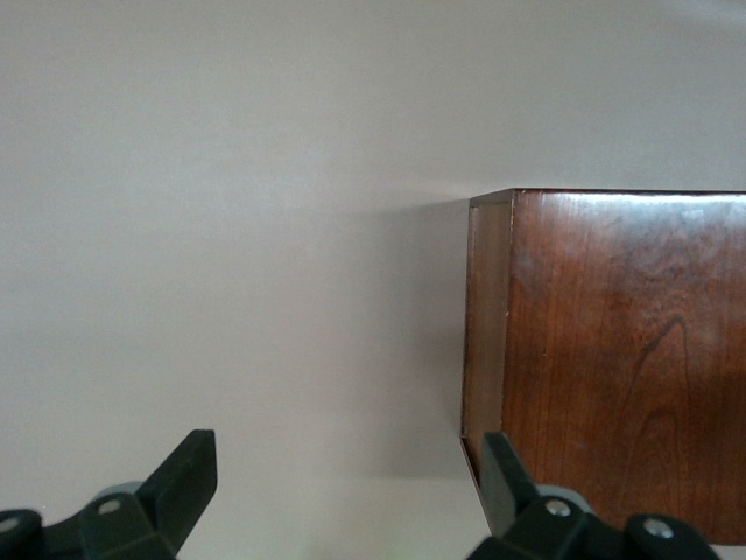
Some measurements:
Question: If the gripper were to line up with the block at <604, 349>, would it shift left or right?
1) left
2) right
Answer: 2

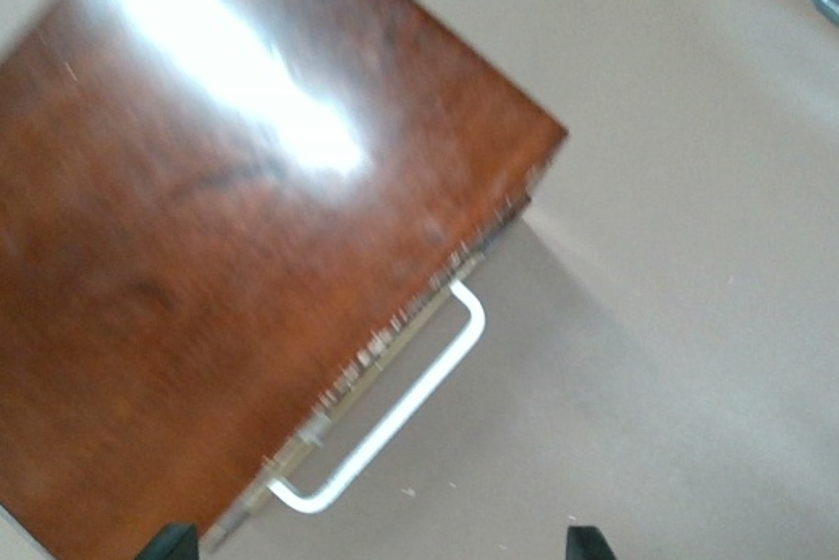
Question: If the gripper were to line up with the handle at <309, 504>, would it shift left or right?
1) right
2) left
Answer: 2

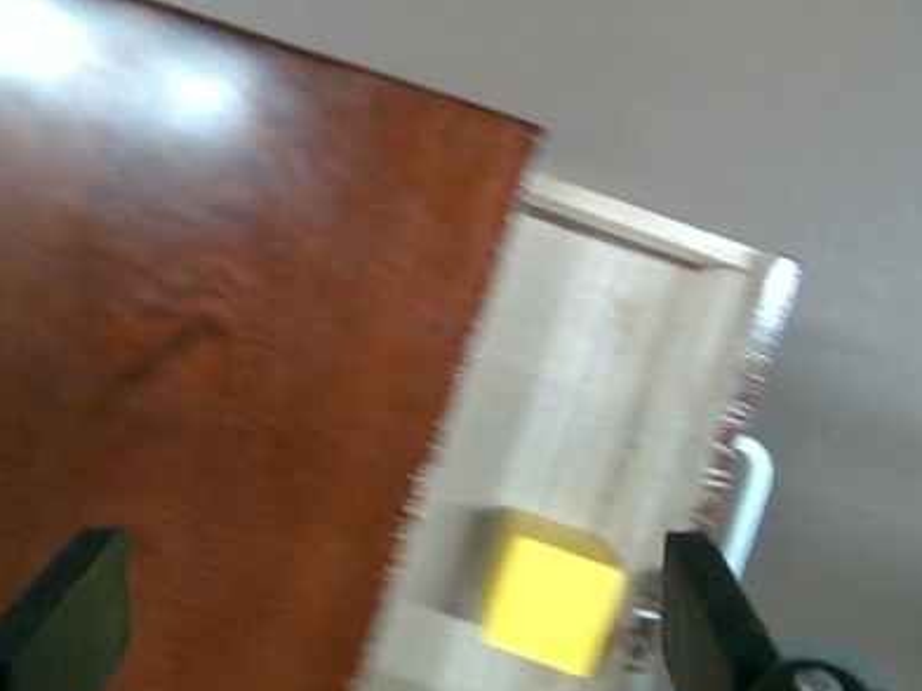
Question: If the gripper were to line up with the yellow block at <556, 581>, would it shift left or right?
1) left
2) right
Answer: 2

